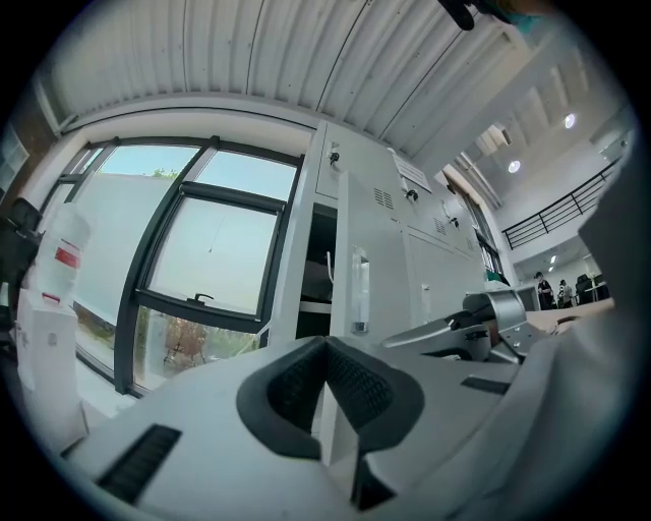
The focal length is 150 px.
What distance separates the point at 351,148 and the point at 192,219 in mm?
1081

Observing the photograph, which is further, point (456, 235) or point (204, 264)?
point (204, 264)

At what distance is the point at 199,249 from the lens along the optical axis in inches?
32.11

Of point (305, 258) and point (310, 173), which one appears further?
point (310, 173)

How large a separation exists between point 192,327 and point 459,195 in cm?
596.9

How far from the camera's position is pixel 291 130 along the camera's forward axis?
111.3 cm

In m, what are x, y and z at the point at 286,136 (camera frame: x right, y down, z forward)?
(-0.348, -1.100, 1.167)

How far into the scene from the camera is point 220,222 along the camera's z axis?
3.003 feet

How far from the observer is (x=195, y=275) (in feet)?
2.509

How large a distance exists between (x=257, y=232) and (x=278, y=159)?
2.797ft

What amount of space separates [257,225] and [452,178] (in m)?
5.035

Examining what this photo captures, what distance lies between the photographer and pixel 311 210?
0.322 meters

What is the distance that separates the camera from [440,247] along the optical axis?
46.3cm

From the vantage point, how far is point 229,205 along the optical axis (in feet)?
3.200

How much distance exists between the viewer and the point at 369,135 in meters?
1.333

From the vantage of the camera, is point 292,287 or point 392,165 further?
point 392,165

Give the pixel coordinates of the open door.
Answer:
[378, 275]

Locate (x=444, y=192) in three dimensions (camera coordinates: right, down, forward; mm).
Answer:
(654, -353, 679)
